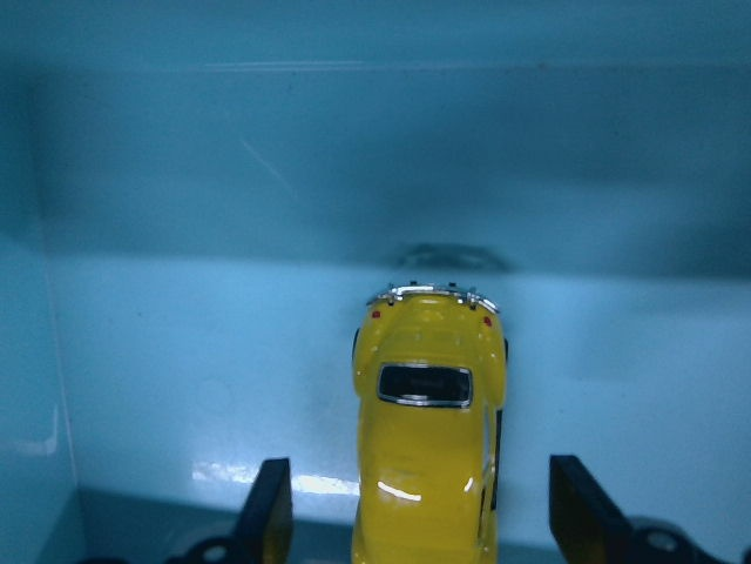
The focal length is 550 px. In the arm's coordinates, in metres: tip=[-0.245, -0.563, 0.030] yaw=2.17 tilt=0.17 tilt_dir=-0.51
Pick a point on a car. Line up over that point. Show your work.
Car: pixel (428, 347)
Where the gripper would land: (418, 478)
Gap right in the image: about 0.003 m
Gap up in the image: about 0.040 m
Image right, in the arm's axes = (cos(yaw), sin(yaw)) = (cos(2.17), sin(2.17)) = (-0.564, 0.826)
Image up, in the arm's axes = (-sin(yaw), cos(yaw)) = (-0.826, -0.564)
Move = gap right * image right + gap up * image up = 0.003 * (-0.564, 0.826) + 0.040 * (-0.826, -0.564) = (-0.035, -0.020) m
New position = tip + move = (-0.245, -0.563) + (-0.035, -0.020) = (-0.280, -0.583) m
Distance to move = sqrt((-0.035)^2 + (-0.020)^2) = 0.040 m
Already lined up (within 0.02 m)? 0.040 >= 0.02, so no
